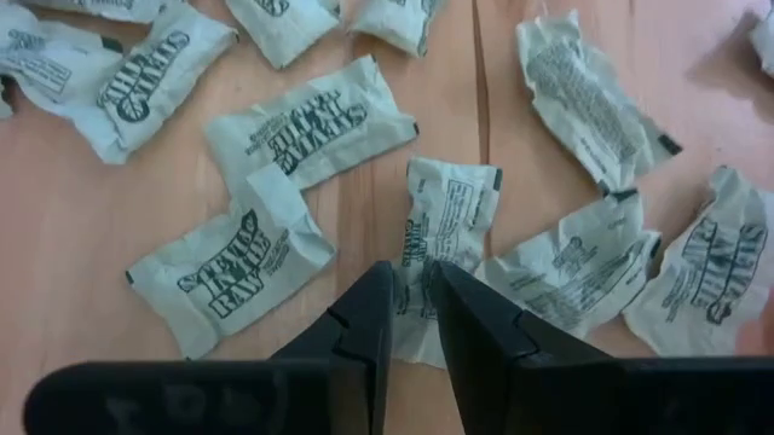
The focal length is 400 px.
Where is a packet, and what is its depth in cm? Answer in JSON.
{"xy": [224, 273], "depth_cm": 10.7}
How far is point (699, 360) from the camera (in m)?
0.037
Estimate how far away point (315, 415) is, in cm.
3.7
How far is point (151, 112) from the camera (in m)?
0.114
